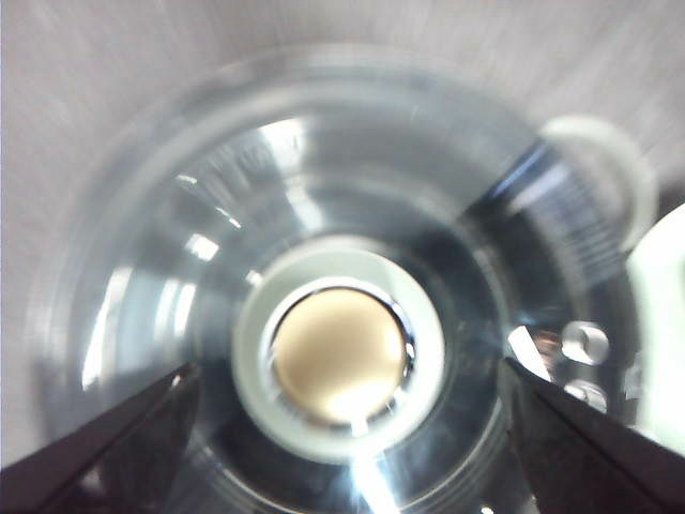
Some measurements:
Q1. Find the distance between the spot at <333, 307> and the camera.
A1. about 14.3 cm

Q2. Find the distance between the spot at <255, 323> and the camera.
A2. about 16.1 cm

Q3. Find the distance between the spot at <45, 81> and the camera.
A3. about 35.5 cm

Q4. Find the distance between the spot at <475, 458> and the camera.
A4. about 26.8 cm

